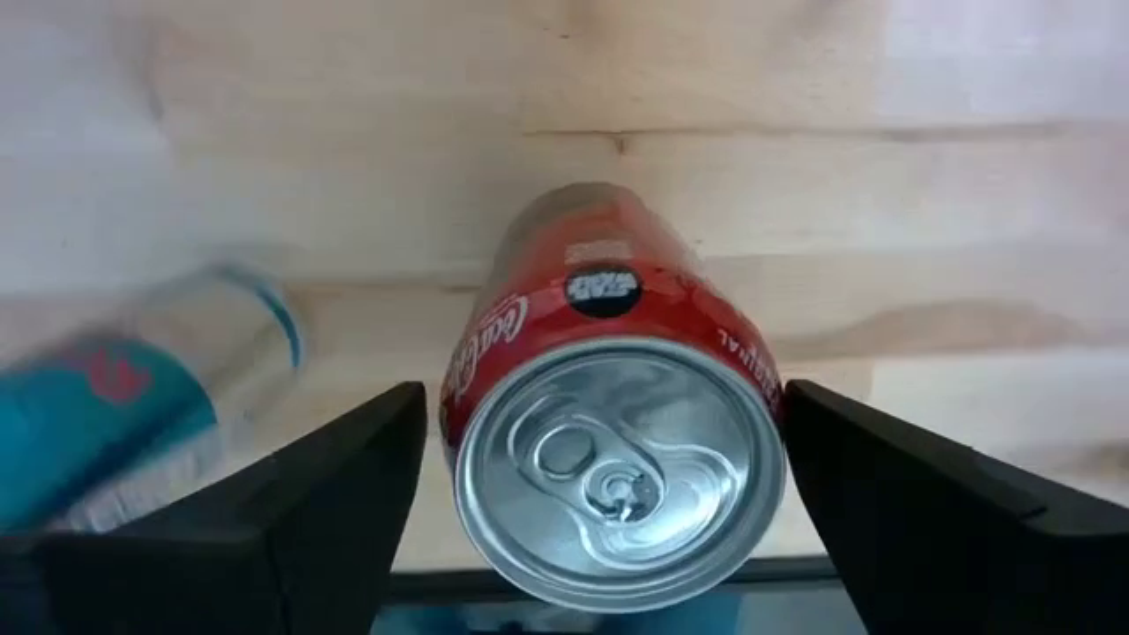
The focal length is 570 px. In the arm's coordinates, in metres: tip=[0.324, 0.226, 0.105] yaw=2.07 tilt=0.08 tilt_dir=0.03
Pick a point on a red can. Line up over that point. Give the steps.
Red can: at (609, 443)
Going straight down, the gripper lands at: (621, 413)
Gap right in the image ≈ -0.003 m
Gap up in the image ≈ 0.003 m
Image right, in the arm's axes = (cos(yaw), sin(yaw)) = (cos(2.07), sin(2.07)) = (-0.479, 0.878)
Image up, in the arm's axes = (-sin(yaw), cos(yaw)) = (-0.878, -0.479)
Move = gap right × image right + gap up × image up = -0.003 × (-0.479, 0.878) + 0.003 × (-0.878, -0.479) = (-0.001, -0.004) m
Goal = tip + move = (0.324, 0.226) + (-0.001, -0.004) = (0.323, 0.222) m
Length of the move = √((-0.001)² + (-0.004)²) = 0.004 m
Lined up before moving (within 0.02 m)? 0.004 < 0.02, so yes
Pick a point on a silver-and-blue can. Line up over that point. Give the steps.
Silver-and-blue can: at (150, 397)
Going straight down, the gripper lands at: (621, 413)
Gap right in the image ≈ -0.112 m
Gap up in the image ≈ -0.013 m, ignoring height (the point only appears above the landing spot because of the viewpoint)
Image right, in the arm's axes = (cos(yaw), sin(yaw)) = (cos(2.07), sin(2.07)) = (-0.479, 0.878)
Image up, in the arm's axes = (-sin(yaw), cos(yaw)) = (-0.878, -0.479)
Move = gap right × image right + gap up × image up = -0.112 × (-0.479, 0.878) + (-0.013) × (-0.878, -0.479) = (0.065, -0.092) m
Goal = tip + move = (0.324, 0.226) + (0.065, -0.092) = (0.389, 0.134) m
Length of the move = √(0.065² + (-0.092)²) = 0.113 m
Lined up before moving (within 0.02 m)? 0.113 ≥ 0.02, so no
